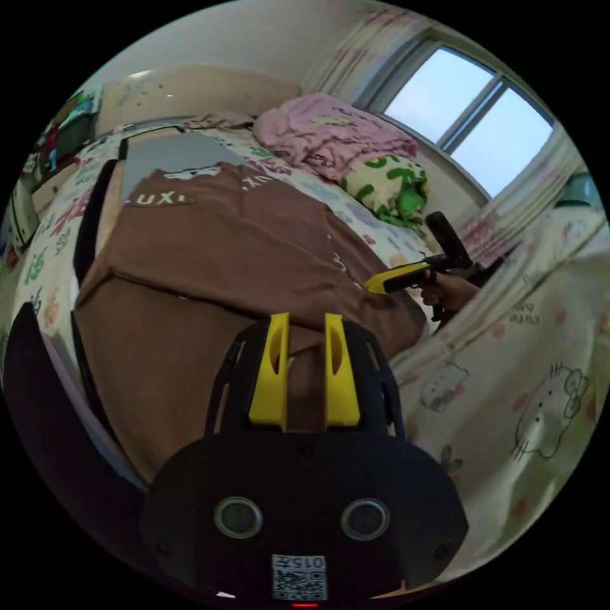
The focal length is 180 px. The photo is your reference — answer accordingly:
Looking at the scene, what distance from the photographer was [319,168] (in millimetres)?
927

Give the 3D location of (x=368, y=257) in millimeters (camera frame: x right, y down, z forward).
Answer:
(232, -201, 627)

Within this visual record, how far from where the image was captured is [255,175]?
0.589 meters

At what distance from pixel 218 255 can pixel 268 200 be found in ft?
1.045

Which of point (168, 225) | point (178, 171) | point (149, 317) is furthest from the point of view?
point (178, 171)

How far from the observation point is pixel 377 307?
0.489 m

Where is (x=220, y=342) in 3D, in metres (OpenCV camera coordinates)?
(-0.148, 0.053, 0.284)

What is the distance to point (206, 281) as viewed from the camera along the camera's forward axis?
32.5cm

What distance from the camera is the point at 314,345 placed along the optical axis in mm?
357

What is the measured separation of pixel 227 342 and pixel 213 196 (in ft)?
1.574

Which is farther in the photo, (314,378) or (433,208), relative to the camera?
(433,208)

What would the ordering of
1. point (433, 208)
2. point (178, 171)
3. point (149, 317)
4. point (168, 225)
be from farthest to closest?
point (433, 208) → point (178, 171) → point (168, 225) → point (149, 317)

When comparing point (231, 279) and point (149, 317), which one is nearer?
point (149, 317)

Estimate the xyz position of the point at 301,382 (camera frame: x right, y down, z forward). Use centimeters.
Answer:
(-0.9, 12.9, 30.9)

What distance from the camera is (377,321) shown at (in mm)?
461

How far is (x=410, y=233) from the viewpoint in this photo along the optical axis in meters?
1.193

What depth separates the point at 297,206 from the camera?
0.594 metres

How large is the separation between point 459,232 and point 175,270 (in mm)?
1909

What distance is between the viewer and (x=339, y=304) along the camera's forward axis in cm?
43.6

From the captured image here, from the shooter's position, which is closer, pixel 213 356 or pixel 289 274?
pixel 213 356

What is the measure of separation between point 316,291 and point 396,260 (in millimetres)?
556

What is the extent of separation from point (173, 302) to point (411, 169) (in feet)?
5.098

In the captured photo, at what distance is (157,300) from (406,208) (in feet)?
4.960
